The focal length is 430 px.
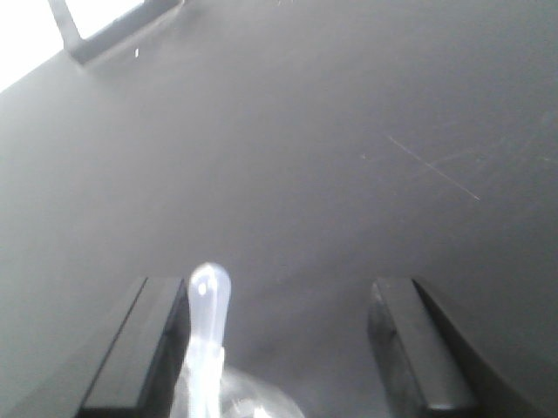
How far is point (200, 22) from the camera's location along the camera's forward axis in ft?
1.412

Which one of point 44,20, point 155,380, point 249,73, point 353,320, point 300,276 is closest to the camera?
point 155,380

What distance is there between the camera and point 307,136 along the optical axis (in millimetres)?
278

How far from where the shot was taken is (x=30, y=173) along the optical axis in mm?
441

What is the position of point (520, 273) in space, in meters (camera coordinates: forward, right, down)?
(0.177, 0.099, 0.032)

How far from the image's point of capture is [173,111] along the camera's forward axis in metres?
0.369

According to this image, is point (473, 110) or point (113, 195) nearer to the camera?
point (473, 110)

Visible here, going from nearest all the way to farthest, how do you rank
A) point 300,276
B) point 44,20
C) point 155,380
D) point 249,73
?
point 155,380 < point 300,276 < point 249,73 < point 44,20

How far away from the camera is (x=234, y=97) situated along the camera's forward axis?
33.7 centimetres

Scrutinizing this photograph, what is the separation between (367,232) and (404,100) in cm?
9.0

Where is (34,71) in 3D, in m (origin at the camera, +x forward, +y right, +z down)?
(0.587, -0.332, -0.168)

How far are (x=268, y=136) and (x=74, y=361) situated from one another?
230mm

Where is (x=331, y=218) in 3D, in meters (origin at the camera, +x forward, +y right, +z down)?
(0.232, 0.029, 0.012)

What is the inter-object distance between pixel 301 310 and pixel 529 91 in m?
0.161

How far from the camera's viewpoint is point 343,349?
191 mm

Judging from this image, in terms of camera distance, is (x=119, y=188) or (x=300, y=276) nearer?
(x=300, y=276)

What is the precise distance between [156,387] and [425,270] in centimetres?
14.8

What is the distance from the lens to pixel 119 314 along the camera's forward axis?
9.2cm

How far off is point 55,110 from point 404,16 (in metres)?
0.394

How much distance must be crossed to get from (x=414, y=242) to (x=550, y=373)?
0.136 m

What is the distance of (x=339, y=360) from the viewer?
0.189 m

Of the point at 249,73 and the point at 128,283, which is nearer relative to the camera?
the point at 128,283

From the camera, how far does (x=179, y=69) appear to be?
40.2cm
